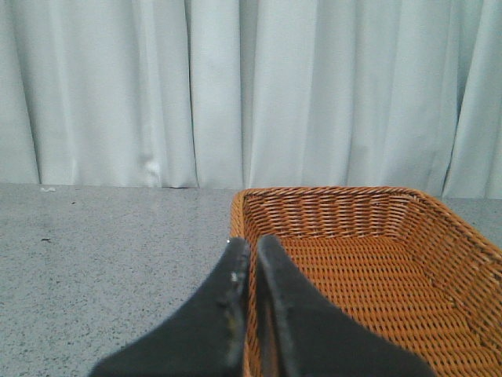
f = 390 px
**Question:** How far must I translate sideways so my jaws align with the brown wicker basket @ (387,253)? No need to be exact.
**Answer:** Right by 16 cm

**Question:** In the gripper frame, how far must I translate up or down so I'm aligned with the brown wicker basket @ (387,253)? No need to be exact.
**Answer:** Down by 17 cm

